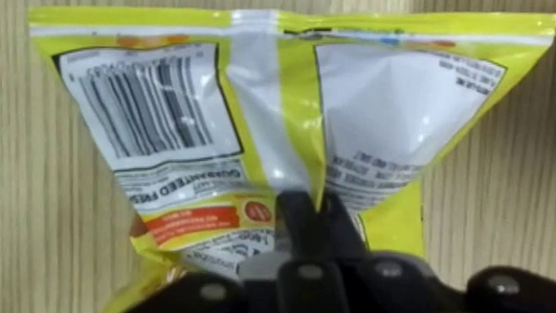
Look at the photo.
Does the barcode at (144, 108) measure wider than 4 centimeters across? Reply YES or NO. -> NO.
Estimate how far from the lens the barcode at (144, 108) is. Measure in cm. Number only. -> 16.1
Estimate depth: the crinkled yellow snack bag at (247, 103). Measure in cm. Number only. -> 15.8
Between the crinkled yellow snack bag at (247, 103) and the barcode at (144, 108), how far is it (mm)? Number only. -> 24
